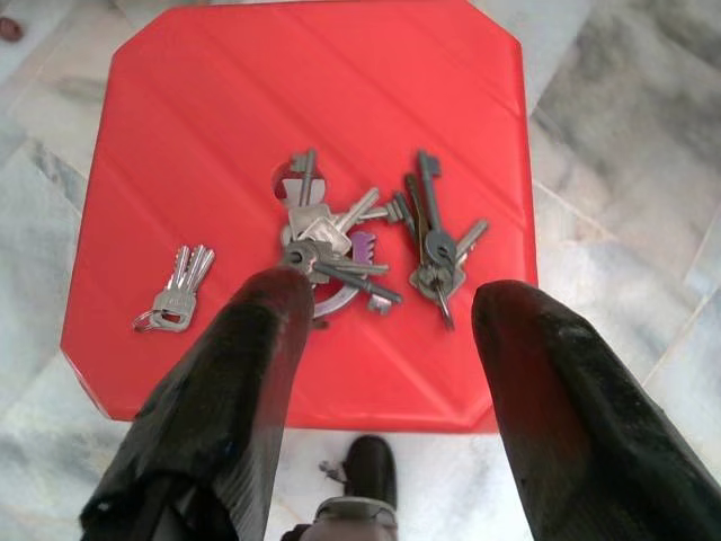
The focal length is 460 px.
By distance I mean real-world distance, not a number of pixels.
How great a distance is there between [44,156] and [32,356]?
34.8 cm

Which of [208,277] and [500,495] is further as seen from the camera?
[500,495]

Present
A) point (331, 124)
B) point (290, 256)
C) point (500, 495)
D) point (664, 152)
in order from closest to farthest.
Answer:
point (290, 256) < point (331, 124) < point (500, 495) < point (664, 152)

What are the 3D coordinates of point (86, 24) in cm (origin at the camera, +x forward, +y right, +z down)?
(85.1, -51.4, -45.9)

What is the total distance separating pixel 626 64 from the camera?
74.4cm

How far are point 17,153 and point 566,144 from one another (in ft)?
3.076

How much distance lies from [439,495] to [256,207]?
52.4cm

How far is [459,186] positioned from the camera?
0.241 m

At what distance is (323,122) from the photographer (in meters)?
0.257

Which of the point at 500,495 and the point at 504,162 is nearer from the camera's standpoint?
the point at 504,162

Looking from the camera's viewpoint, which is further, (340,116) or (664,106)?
(664,106)

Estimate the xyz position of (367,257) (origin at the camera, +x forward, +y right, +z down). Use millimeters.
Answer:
(234, 5, -5)

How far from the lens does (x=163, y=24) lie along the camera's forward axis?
0.284 meters

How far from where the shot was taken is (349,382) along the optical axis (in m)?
0.221

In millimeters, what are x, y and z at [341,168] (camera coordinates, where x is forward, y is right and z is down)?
(249, -9, -54)

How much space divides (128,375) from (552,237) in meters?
0.623

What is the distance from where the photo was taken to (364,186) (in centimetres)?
24.5

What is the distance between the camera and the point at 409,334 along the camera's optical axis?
0.224m

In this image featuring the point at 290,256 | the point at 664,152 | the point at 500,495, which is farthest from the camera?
the point at 664,152

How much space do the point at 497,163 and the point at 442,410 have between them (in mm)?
132

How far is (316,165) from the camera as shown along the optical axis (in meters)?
0.251

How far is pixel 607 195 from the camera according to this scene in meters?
0.695

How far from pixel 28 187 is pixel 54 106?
0.159 meters
